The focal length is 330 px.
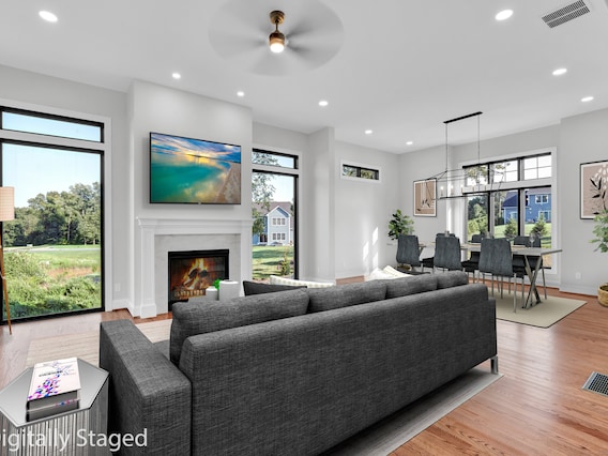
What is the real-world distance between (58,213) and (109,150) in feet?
3.41

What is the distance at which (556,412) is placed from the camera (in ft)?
7.06

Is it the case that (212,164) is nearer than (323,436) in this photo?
No

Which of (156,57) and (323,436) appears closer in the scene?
(323,436)

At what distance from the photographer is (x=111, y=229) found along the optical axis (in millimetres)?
4357

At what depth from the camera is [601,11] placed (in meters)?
2.93

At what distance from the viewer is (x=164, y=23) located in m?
2.99

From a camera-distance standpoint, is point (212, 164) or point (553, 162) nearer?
point (212, 164)

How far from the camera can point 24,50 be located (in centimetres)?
342

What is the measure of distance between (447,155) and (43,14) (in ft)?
24.2

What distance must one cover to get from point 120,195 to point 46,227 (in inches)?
37.0

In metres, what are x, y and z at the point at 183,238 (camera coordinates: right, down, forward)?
(-1.68, 0.14, 4.55)

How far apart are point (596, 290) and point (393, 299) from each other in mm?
5483

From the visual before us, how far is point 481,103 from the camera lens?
201 inches

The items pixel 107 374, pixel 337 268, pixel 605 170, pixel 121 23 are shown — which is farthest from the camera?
pixel 337 268

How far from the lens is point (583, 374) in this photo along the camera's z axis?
2702 mm

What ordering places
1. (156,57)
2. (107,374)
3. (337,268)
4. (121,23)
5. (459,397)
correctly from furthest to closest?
1. (337,268)
2. (156,57)
3. (121,23)
4. (459,397)
5. (107,374)

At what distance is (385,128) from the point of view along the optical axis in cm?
644

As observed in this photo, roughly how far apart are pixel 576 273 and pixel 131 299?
7.06 m

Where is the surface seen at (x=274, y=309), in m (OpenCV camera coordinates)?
(-0.14, 0.40, 1.60)

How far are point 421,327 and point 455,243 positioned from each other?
377 cm

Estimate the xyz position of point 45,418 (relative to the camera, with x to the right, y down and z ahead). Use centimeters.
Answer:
(-85, 63, 106)

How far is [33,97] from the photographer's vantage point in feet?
12.7
